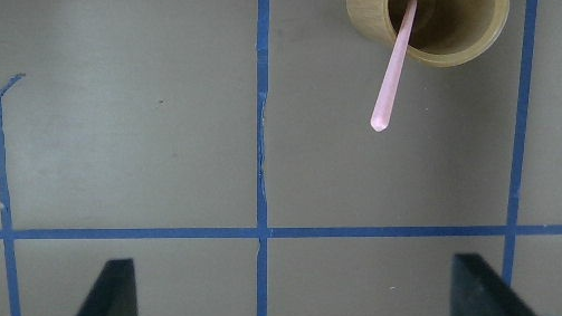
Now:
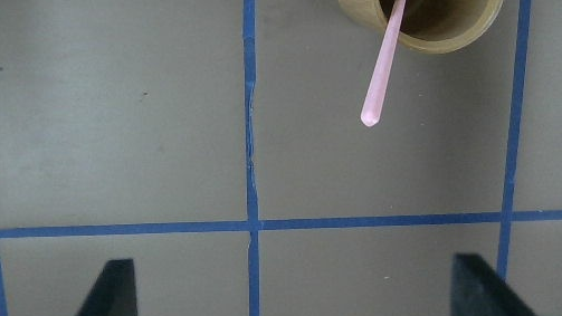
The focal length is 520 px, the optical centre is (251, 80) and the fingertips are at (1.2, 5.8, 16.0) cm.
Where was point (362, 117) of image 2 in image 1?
[372, 122]
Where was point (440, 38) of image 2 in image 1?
[447, 52]
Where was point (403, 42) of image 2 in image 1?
[412, 55]
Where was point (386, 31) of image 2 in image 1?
[395, 44]
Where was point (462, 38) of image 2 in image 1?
[468, 52]
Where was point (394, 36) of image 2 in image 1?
[403, 48]
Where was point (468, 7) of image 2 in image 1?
[474, 23]
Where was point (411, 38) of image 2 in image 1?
[419, 51]
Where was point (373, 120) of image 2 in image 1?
[382, 125]
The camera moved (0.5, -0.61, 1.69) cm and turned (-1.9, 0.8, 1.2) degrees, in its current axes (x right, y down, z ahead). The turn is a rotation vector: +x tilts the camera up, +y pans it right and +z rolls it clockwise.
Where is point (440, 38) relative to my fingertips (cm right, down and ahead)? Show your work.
Match in image 1: (447, 52)
Lens distortion: small
Without the rotation = (447, 52) rotated by (1.9, -0.8, -1.2) degrees = (438, 31)
Disparity in y = 31 - 38 = -7 px, too small to triangulate
Estimated depth ≈ 33.7 cm
Right of the camera = (x - centre x) × depth / focal length = (440 - 251) × 33.7 / 520 = 12.2 cm
Down from the camera = (y - centre y) × depth / focal length = (38 - 80) × 33.7 / 520 = -2.7 cm
Offset = (right, down, depth) - fingertips = (12.2, -2.7, 33.7) - (1.2, 5.8, 16.0) = (11.0, -8.5, 17.7) cm
Between the fingers? no
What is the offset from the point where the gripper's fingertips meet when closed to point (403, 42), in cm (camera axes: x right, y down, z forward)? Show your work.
Match in image 1: (412, 55)
Lens distortion: small
Without the rotation = (412, 55) rotated by (1.9, -0.8, -1.2) degrees = (404, 35)
Disparity in y = 35 - 42 = -7 px, too small to triangulate
Estimated depth ≈ 32.2 cm
Right of the camera = (x - centre x) × depth / focal length = (403 - 251) × 32.2 / 520 = 9.4 cm
Down from the camera = (y - centre y) × depth / focal length = (42 - 80) × 32.2 / 520 = -2.4 cm
Offset = (right, down, depth) - fingertips = (9.4, -2.4, 32.2) - (1.2, 5.8, 16.0) = (8.2, -8.2, 16.2) cm
Between the fingers? no
